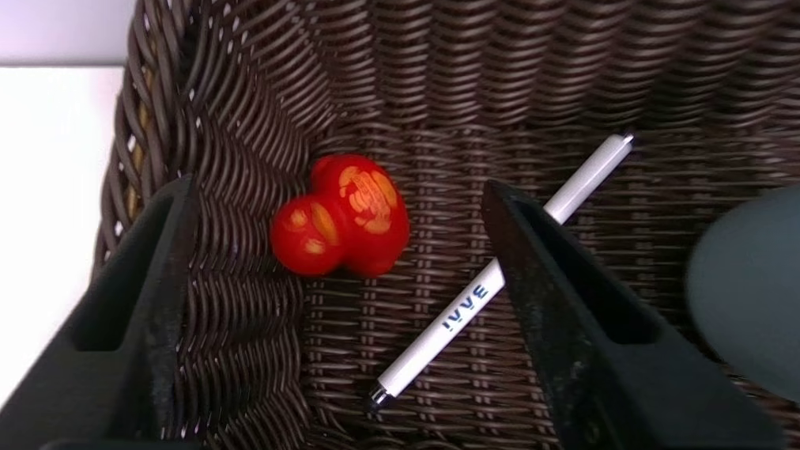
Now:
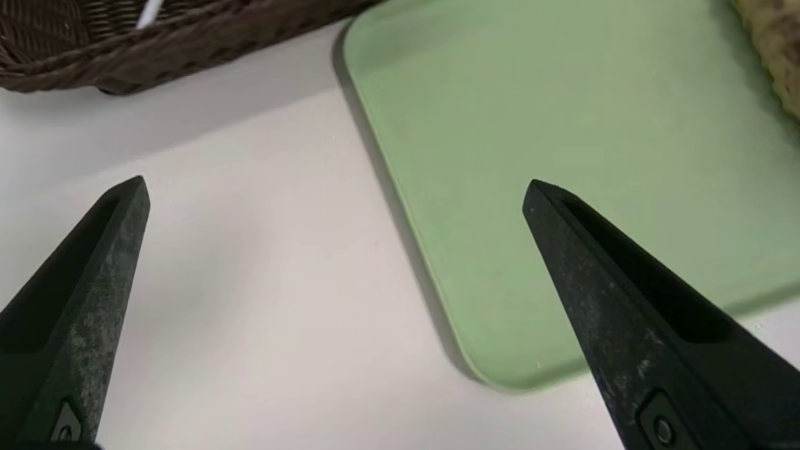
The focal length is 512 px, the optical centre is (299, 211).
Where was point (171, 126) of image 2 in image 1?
out of view
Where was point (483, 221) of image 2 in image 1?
out of view
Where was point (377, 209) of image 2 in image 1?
out of view
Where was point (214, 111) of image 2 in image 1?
out of view
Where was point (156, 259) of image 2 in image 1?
out of view
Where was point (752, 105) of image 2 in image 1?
out of view
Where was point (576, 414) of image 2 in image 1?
out of view
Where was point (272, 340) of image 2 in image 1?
out of view
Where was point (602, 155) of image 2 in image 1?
out of view
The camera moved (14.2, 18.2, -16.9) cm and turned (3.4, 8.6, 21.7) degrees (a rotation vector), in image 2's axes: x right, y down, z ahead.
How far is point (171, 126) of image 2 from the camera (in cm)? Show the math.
In image 1: out of view, so can't triangulate
Estimated depth ≈ 37.0 cm
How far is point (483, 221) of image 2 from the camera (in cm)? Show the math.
In image 1: out of view, so can't triangulate
Estimated depth ≈ 32.6 cm
